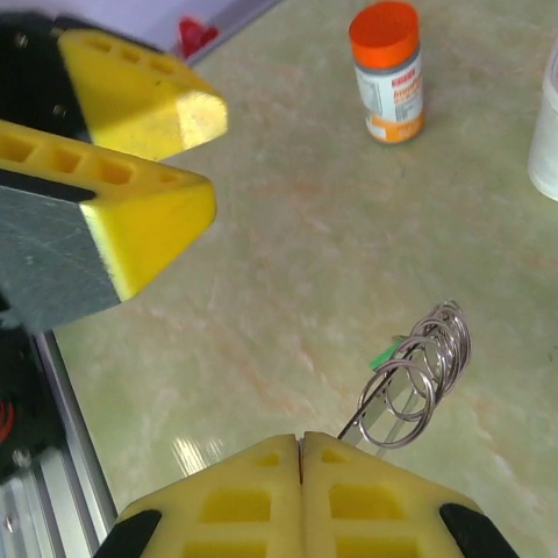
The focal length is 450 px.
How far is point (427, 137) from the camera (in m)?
0.412
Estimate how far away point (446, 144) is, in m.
0.403
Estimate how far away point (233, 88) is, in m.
0.517
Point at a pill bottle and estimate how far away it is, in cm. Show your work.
Pixel: (385, 31)
Edge pixels: (356, 74), (419, 70)
Apparent span = √((419 - 356)² + (74 - 70)²) = 63 px
Physical span ≈ 4.9 cm
Depth = focal length × physical span / apparent span = 450 × 4.9 / 63 = 35.0 cm
